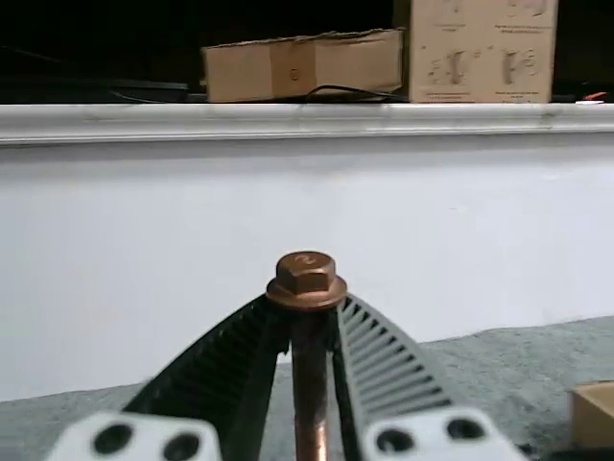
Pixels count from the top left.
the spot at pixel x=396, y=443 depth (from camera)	7.1 centimetres.
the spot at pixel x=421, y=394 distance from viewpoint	8.1 centimetres.
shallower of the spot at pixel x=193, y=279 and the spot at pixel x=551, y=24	The spot at pixel x=193, y=279.
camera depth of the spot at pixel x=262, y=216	43.1 centimetres.
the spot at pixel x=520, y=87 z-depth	52.0 centimetres.
